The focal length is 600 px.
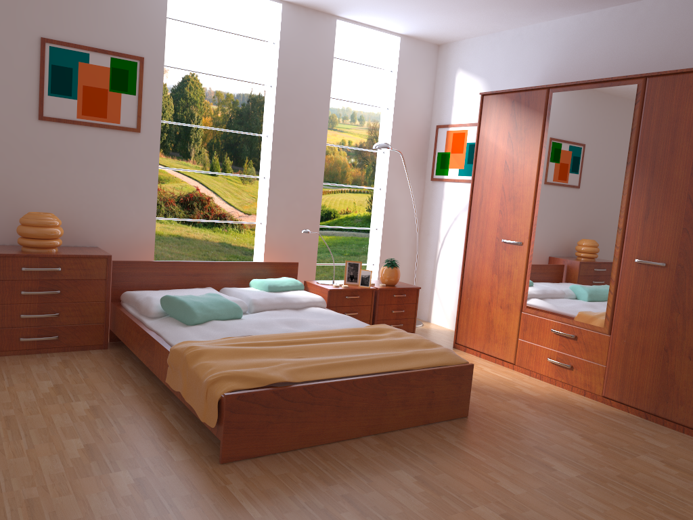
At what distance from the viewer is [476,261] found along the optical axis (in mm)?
4588

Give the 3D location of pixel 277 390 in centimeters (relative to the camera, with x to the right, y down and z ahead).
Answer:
(-30, 56, 256)

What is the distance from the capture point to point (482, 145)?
4.55 m

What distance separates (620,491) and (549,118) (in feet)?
8.11

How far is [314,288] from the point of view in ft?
15.2

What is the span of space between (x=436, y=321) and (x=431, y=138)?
1737 mm

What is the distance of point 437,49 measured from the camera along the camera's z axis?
5623 mm

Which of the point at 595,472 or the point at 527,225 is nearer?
the point at 595,472

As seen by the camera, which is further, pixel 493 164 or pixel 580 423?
pixel 493 164

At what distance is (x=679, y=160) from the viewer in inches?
131

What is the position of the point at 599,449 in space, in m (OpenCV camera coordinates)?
(1.26, 0.94, 2.98)

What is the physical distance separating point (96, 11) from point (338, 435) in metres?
3.18

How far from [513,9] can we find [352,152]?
313cm

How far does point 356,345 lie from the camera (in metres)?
3.24

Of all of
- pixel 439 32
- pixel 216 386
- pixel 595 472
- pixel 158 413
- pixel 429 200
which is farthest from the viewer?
pixel 429 200

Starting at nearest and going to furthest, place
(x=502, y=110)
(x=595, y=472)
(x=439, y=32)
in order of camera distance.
(x=595, y=472)
(x=502, y=110)
(x=439, y=32)

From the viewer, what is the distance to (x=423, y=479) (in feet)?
8.17

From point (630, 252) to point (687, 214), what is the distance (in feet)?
1.27

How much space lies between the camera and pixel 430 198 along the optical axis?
571cm

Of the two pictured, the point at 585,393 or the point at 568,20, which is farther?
the point at 568,20

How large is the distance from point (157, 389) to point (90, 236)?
1447mm

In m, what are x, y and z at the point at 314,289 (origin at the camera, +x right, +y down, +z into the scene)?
(-0.25, 0.23, 4.64)

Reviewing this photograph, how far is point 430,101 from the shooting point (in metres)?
5.67
